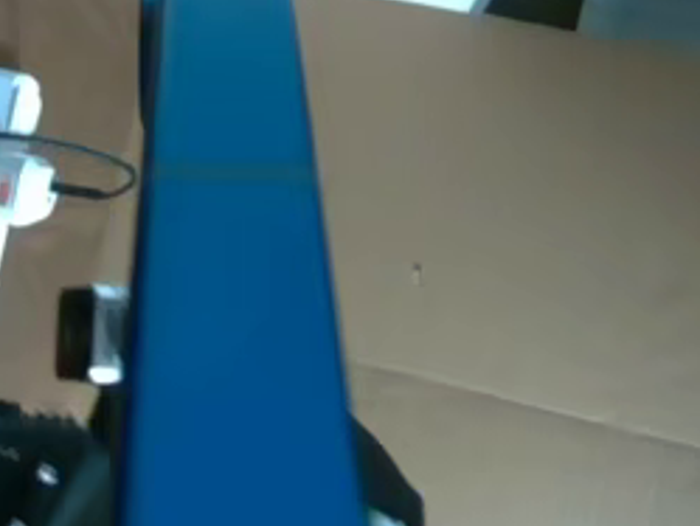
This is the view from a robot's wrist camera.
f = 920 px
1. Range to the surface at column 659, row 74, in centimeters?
About 98.6 cm.
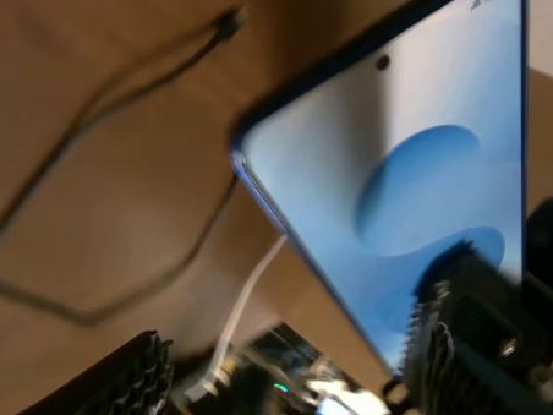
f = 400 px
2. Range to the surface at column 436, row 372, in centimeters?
About 9.2 cm.
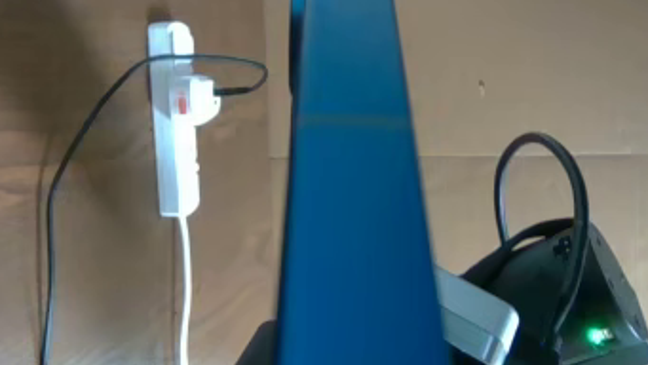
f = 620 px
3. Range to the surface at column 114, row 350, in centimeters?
About 58.1 cm.
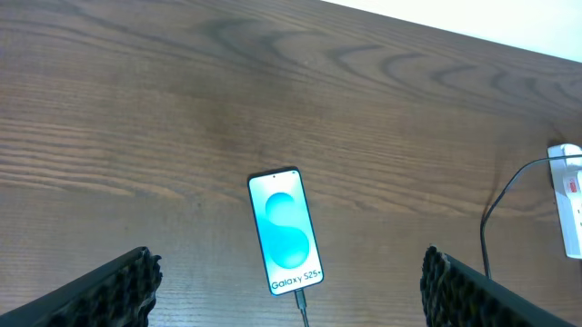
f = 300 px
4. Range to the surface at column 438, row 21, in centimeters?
About 54.1 cm.
